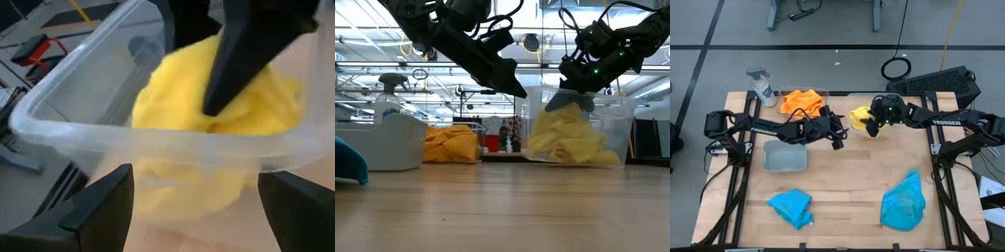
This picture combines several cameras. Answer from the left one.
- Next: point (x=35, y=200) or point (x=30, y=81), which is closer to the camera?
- point (x=35, y=200)
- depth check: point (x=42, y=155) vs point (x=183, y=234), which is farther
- point (x=42, y=155)
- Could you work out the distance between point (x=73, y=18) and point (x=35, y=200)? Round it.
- 2.9 meters
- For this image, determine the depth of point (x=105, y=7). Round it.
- 3.6 meters
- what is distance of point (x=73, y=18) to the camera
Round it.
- 3.8 meters
